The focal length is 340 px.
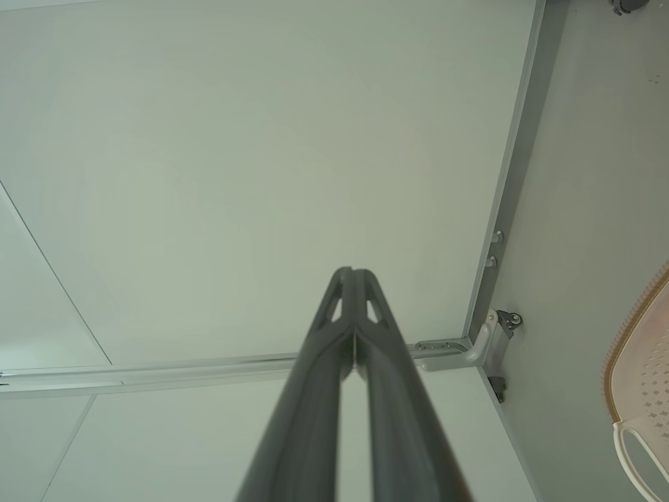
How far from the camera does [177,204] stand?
822 mm

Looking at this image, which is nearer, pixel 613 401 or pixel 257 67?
pixel 613 401

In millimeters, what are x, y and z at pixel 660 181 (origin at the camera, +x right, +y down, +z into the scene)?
(495, -105, 491)

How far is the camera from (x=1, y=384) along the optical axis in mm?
1041

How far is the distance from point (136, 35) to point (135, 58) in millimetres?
39

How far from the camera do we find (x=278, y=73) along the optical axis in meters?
0.686

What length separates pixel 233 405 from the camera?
958mm

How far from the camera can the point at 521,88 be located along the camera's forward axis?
71.6 cm

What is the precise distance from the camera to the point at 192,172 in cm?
78.2

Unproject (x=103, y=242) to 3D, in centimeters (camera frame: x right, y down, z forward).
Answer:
(-58.1, -2.2, 86.3)

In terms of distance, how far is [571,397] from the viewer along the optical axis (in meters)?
0.727

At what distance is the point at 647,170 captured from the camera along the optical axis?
1.672 ft

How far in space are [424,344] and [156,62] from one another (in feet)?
3.415

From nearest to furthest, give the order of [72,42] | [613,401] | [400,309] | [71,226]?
[613,401] < [72,42] < [71,226] < [400,309]

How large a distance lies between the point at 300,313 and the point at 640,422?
79.2cm

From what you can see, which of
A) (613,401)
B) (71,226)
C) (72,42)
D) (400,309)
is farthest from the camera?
(400,309)

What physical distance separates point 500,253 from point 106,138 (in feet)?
3.415

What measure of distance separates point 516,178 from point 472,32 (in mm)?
379

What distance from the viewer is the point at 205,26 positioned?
2.087 feet

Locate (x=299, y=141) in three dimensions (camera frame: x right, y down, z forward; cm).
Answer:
(-7.7, -24.4, 76.0)

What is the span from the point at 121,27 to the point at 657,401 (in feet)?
3.414

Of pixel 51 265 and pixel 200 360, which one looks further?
pixel 200 360

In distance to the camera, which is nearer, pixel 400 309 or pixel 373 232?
pixel 373 232
